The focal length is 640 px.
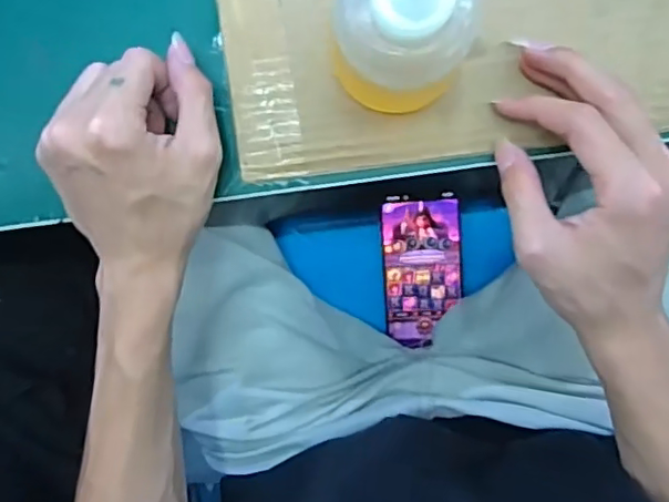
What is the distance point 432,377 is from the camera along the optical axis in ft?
1.694

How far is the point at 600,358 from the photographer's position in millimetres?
328

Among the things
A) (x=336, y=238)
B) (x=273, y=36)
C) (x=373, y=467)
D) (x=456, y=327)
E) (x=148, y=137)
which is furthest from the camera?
(x=336, y=238)

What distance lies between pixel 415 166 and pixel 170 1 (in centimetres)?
15.7

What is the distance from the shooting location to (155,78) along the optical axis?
0.314m

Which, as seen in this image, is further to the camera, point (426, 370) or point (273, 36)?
point (426, 370)

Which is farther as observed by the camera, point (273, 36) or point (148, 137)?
point (273, 36)

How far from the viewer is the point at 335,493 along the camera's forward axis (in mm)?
356

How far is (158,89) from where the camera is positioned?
320 mm

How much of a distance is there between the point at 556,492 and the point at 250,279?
257 mm

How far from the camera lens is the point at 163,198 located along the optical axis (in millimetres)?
311

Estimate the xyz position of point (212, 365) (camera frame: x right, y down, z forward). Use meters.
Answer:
(-0.094, 0.087, 0.484)

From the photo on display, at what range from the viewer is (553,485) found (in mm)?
385

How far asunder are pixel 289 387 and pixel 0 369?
0.262m

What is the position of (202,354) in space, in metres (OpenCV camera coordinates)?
(-0.101, 0.078, 0.482)

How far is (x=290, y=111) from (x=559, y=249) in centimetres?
15.3

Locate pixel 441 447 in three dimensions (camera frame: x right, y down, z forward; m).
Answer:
(0.072, 0.132, 0.428)

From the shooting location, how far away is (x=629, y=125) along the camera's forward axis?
0.298 meters

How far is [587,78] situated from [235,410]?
342mm

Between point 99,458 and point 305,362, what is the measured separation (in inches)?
7.90

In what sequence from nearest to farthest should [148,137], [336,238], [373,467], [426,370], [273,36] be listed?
1. [148,137]
2. [273,36]
3. [373,467]
4. [426,370]
5. [336,238]

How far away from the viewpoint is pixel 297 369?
0.516 m

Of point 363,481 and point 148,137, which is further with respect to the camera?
point 363,481
